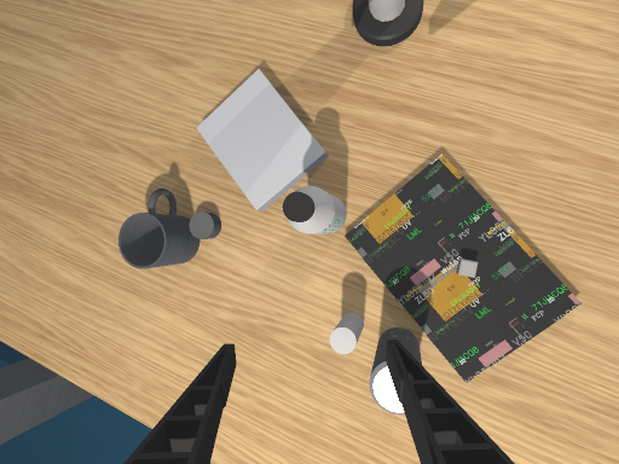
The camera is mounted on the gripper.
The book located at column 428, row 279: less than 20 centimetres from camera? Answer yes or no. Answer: no
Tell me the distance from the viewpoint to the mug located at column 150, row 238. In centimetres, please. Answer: Around 54.9 centimetres.
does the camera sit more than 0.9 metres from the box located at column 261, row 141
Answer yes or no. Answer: no
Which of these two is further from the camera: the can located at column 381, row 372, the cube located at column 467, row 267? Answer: The cube is farther.
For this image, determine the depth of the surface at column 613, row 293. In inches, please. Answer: Looks like 16.4 inches.
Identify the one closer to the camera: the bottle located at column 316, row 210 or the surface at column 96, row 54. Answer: That's the bottle located at column 316, row 210.
